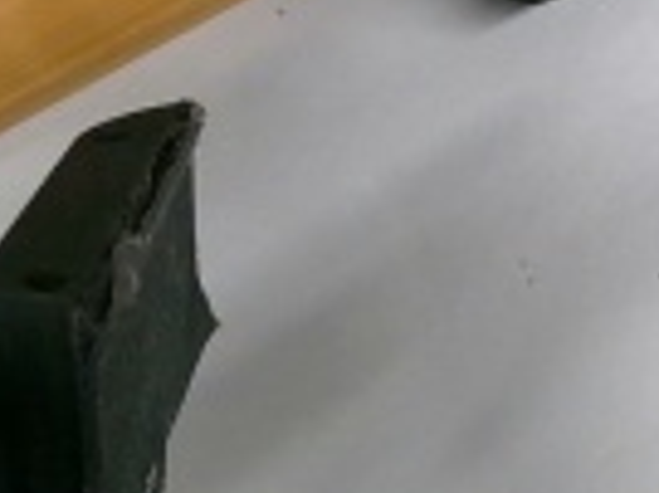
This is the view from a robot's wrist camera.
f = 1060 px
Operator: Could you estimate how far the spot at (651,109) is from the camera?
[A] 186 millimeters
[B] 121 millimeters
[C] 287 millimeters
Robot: A
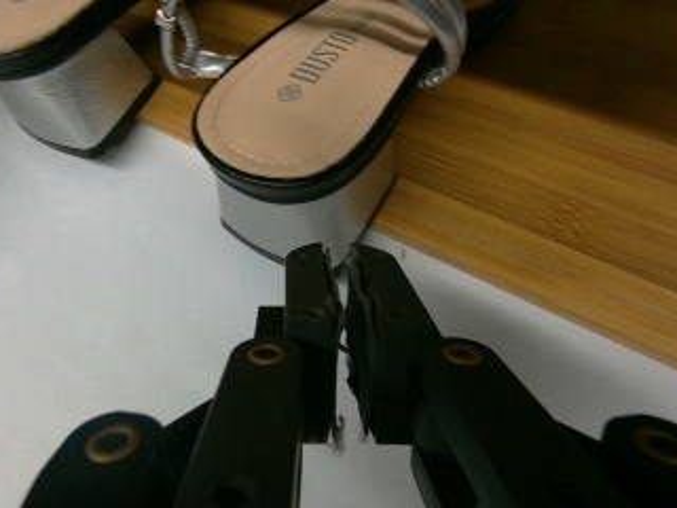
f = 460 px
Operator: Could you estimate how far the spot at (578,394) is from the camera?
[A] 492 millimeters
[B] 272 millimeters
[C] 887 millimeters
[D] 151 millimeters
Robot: D
